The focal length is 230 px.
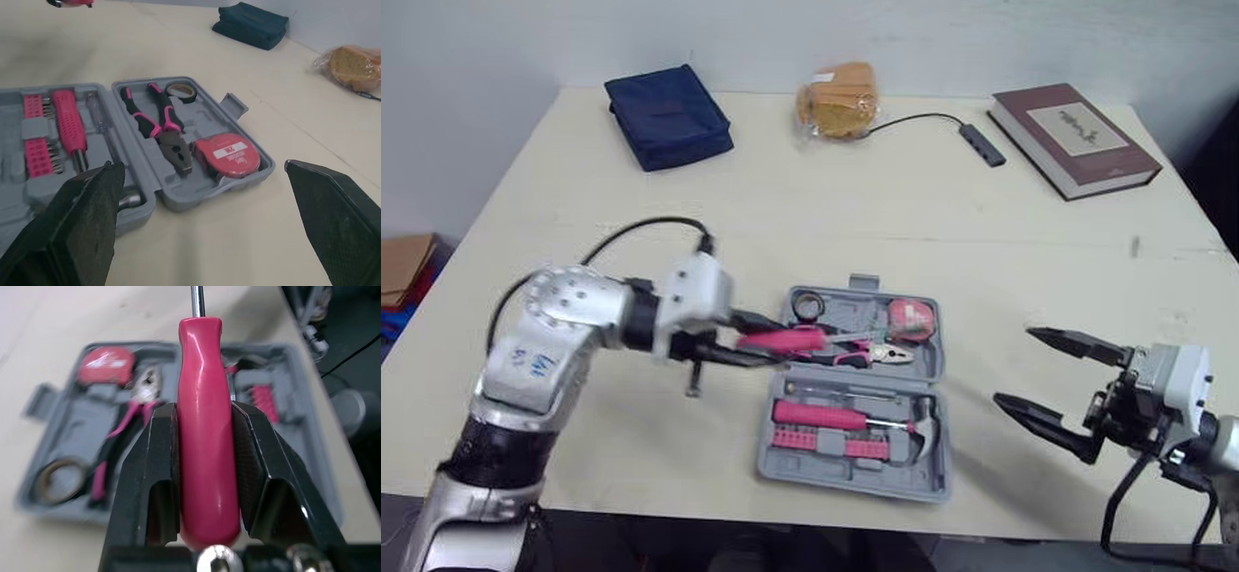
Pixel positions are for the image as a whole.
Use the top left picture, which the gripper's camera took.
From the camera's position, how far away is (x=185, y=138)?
0.25 m

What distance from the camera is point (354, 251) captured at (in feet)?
0.20

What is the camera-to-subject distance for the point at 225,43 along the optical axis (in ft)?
1.87

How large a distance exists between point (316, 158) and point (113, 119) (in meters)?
0.24

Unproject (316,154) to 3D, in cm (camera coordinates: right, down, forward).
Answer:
(16.0, 1.3, 29.8)

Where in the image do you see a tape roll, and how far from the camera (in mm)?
[179,91], 334 mm

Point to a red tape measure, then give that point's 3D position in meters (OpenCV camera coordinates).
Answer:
(226,154), at (0.035, 0.010, 0.231)

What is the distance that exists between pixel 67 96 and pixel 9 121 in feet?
0.20

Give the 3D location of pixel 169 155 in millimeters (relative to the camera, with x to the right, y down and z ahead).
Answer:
(-21, 12, 225)

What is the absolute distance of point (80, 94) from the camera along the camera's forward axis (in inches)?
10.79

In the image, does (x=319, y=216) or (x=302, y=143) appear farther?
(x=302, y=143)

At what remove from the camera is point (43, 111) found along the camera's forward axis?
242 millimetres

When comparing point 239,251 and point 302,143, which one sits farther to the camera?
point 302,143

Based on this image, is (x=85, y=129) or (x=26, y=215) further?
(x=85, y=129)

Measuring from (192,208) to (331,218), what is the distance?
14.1 cm

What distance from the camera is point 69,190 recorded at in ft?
0.22

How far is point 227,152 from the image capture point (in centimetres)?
23.2

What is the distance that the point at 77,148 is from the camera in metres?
0.21

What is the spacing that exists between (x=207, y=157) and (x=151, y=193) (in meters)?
0.07
